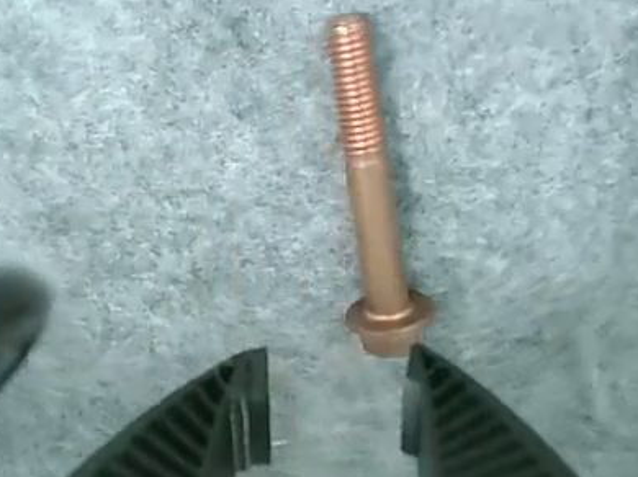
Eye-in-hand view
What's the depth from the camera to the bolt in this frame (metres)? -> 0.160 m
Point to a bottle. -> There isn't a bottle in this view.
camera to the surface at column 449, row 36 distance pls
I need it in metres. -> 0.151 m
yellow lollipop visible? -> no
